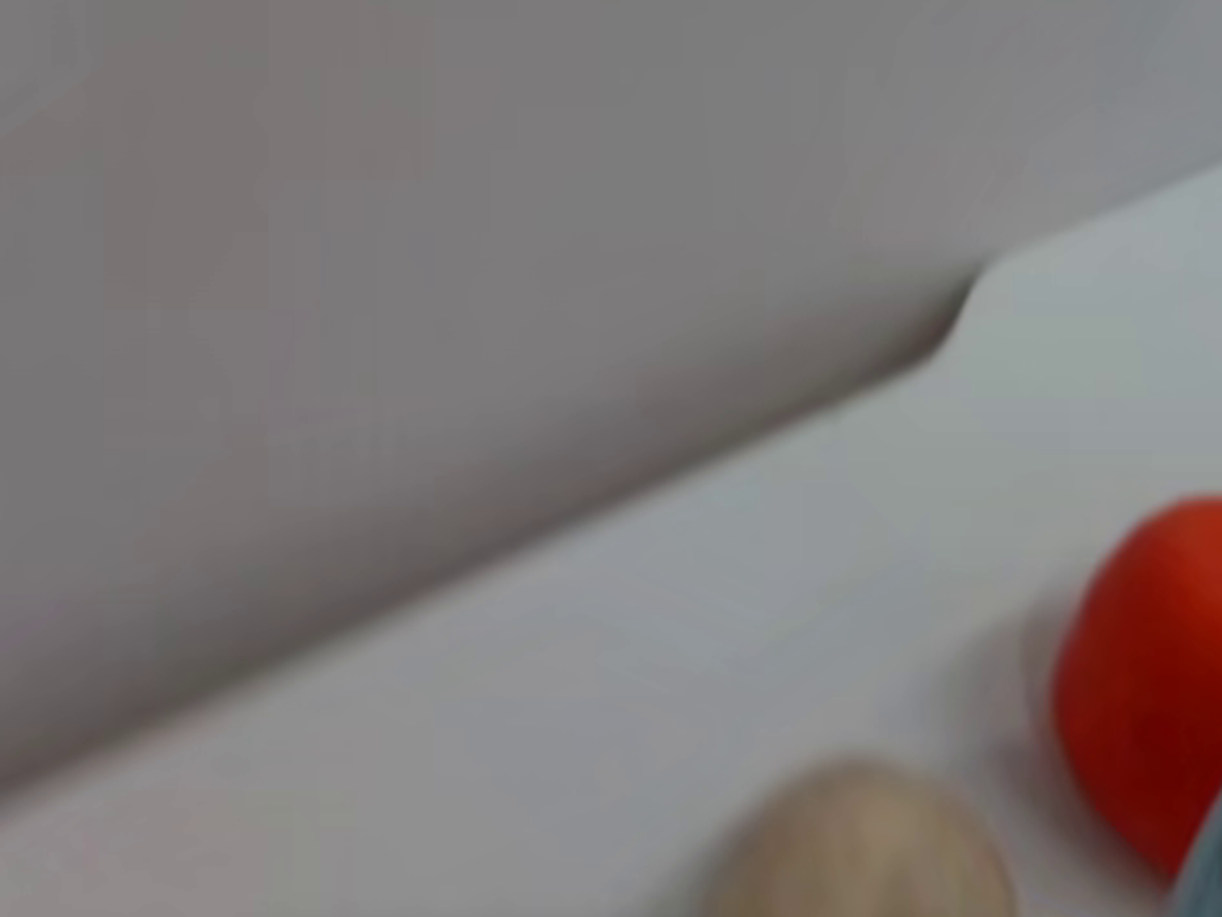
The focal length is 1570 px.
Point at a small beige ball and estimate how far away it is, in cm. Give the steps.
Pixel: (864, 889)
Edges: (711, 867), (1008, 867)
Size in the image = 1008 − 711 = 297 px
Real size ≈ 5.6 cm
Distance = focal length × real size / size in the image = 1570 × 5.6 / 297 = 29.6 cm
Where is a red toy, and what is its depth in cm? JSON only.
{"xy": [1210, 667], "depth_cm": 31.4}
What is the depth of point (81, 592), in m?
0.34
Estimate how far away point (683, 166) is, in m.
0.36
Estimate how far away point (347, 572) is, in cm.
38.9
